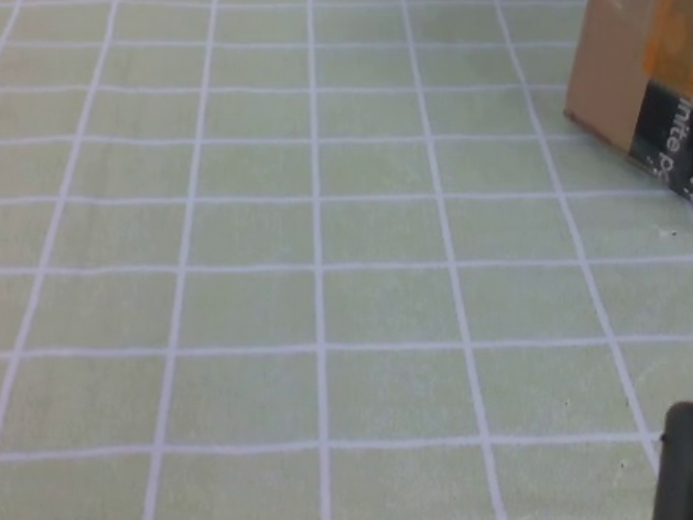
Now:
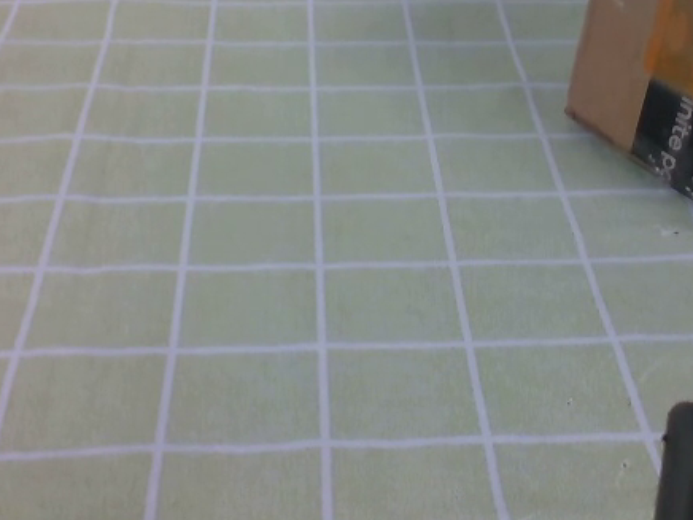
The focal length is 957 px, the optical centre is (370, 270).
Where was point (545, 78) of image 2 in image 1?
[544, 80]
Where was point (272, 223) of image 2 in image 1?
[271, 224]
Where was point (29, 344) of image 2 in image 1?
[29, 345]
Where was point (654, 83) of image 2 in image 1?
[652, 85]
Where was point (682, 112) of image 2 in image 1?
[680, 113]
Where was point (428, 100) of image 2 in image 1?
[427, 102]
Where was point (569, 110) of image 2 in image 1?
[568, 112]
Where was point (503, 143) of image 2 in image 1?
[501, 145]
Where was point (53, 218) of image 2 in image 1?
[53, 220]
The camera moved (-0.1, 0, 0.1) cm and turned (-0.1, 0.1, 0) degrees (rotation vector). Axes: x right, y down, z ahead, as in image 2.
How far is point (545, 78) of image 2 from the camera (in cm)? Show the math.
Same point in image 1: (544, 80)
Lens distortion: small
Corrected for the turn = (544, 80) rotated by (0.1, -0.1, 0) degrees = (542, 78)
Parallax in x = 542 − 545 = -3 px, too small to triangulate
Depth by eye ≈ 46.3 cm
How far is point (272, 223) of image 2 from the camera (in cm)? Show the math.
Same point in image 1: (271, 224)
Lens distortion: small
Corrected for the turn = (271, 224) rotated by (0.1, -0.1, 0) degrees = (269, 222)
Parallax in x = 269 − 272 = -3 px, too small to triangulate
Depth by eye ≈ 38.8 cm
